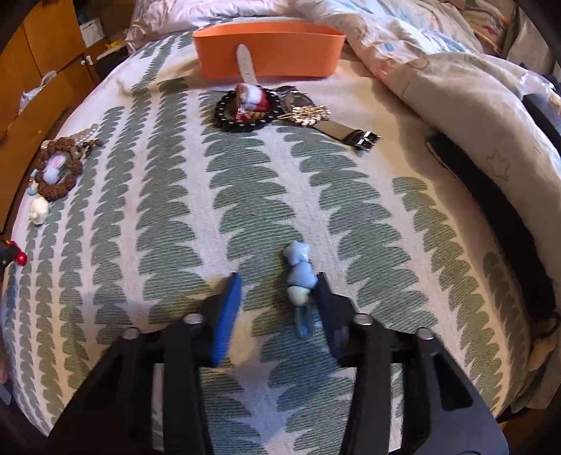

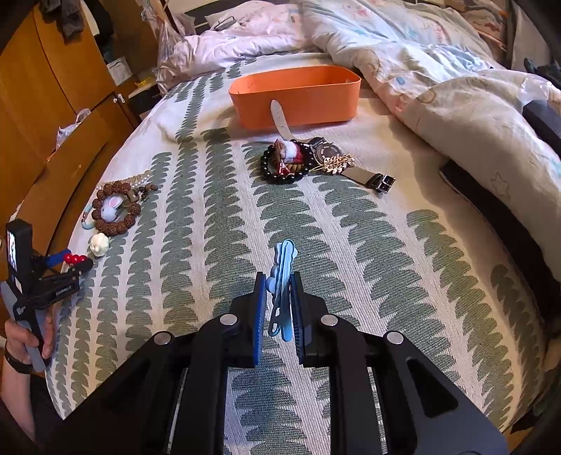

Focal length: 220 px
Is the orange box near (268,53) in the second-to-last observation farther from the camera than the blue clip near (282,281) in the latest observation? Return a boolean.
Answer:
true
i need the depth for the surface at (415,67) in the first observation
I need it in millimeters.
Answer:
approx. 173 millimetres
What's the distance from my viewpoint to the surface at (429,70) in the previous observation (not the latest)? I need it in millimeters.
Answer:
approx. 161 millimetres
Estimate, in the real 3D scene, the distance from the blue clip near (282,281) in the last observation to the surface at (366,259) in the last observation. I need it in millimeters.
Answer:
approx. 85 millimetres
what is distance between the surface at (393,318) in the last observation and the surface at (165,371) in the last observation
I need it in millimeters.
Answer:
approx. 153 millimetres
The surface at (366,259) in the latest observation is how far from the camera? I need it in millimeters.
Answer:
approx. 166 millimetres
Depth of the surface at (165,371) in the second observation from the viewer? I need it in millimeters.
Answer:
approx. 51 millimetres
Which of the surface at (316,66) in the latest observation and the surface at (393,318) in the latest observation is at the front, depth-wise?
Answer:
the surface at (393,318) in the latest observation
